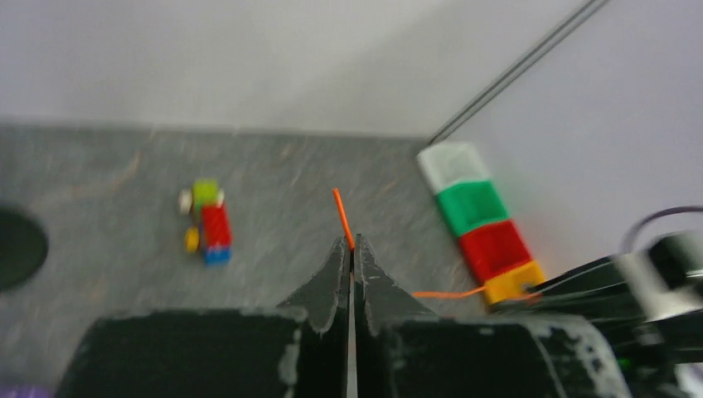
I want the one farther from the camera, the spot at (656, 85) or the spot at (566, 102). The spot at (566, 102).
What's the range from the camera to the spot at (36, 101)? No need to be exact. 481 millimeters.
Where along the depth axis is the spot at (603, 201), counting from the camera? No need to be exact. 791 millimeters.
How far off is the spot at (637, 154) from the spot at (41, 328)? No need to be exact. 1031 millimeters.
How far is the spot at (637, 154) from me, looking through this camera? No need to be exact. 738 millimeters.
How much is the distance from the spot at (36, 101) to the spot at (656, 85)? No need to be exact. 1061 millimeters.
